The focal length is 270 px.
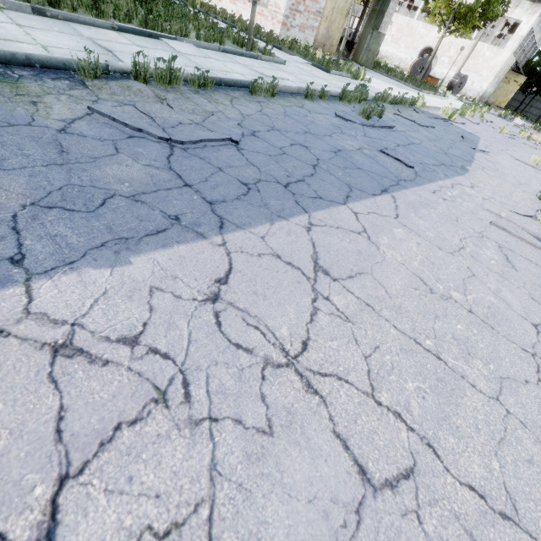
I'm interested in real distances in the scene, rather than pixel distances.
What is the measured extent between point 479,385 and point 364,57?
25493 mm

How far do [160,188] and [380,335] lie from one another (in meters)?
2.16

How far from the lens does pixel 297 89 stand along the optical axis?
679 centimetres

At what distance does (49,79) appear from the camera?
3.33 m

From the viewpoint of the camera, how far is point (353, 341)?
1789 millimetres

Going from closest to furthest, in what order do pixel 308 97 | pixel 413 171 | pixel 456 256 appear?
1. pixel 456 256
2. pixel 413 171
3. pixel 308 97

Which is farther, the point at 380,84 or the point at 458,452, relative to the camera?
the point at 380,84

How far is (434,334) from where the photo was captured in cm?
206

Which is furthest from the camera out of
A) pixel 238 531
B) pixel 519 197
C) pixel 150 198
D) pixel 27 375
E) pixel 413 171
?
pixel 519 197

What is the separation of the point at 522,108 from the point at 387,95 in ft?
199

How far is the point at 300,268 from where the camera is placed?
2.16m

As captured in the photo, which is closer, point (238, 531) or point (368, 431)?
point (238, 531)

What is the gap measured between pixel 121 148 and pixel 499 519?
3761 mm

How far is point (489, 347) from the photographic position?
2.13 meters

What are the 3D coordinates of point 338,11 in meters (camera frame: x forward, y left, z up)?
(17.64, -4.44, 16.90)

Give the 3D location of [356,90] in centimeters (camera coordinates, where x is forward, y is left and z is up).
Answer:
(869, -276, 580)

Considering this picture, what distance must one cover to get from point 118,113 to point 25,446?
3341 millimetres

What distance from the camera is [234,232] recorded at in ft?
7.34

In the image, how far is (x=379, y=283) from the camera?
2.31m

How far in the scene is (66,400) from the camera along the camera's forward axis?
1138 mm

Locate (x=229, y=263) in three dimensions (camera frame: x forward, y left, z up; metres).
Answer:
(1.98, 0.30, 0.05)

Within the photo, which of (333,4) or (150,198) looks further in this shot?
(333,4)

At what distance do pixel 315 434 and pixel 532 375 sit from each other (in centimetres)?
191
